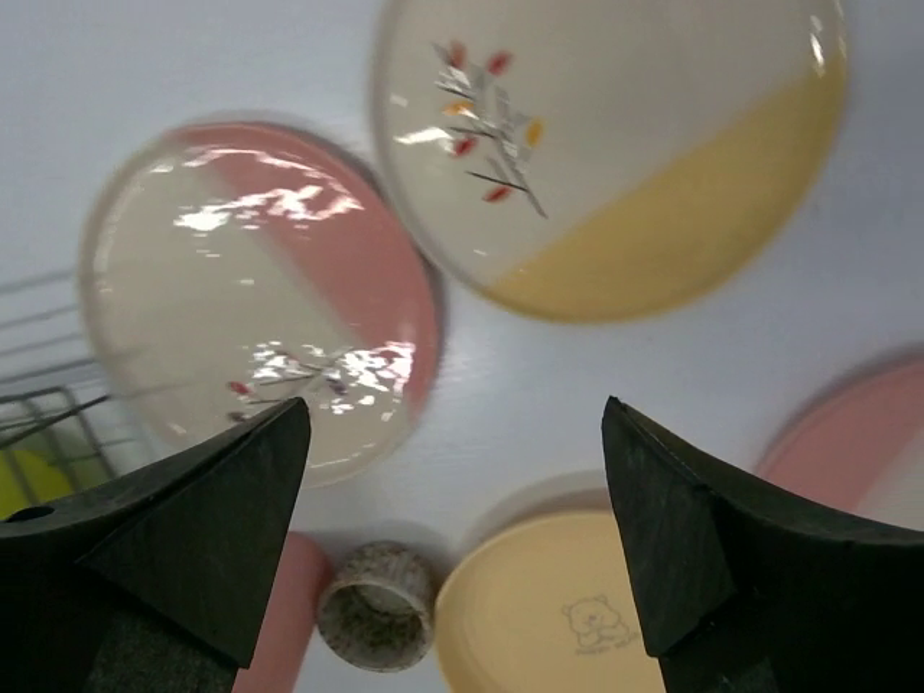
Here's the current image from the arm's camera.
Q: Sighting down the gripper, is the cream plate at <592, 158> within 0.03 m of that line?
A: nope
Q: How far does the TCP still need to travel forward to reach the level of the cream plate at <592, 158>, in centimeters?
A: 16.0 cm
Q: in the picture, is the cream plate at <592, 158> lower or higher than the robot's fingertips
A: higher
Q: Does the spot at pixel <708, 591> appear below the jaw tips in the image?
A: yep
